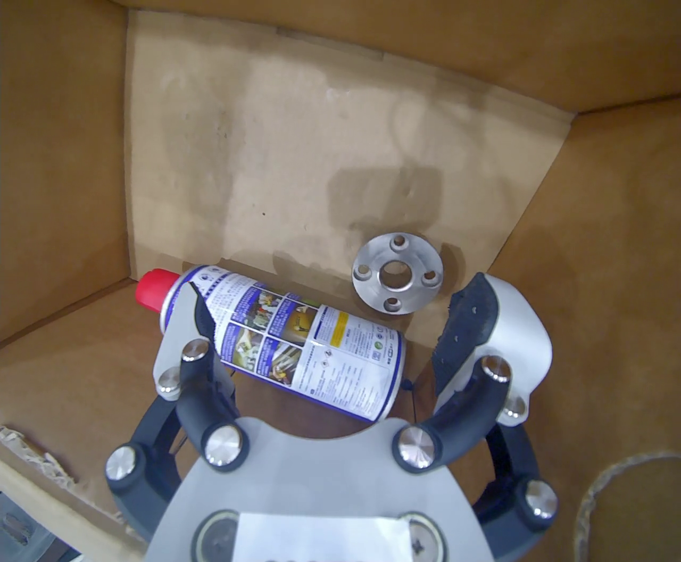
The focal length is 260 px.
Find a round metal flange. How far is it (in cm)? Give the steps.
Pixel: (405, 291)
Edge pixels: (354, 262), (441, 284)
Size in pixels = √((441 - 354)² + (284 - 262)²) = 90 px
Actual size ≈ 5.6 cm
Distance from the camera = focal length · actual size / size in pixels = 260 · 5.6 / 90 = 16.2 cm
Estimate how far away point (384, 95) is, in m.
0.144
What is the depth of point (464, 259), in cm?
17.1
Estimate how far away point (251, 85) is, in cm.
15.5
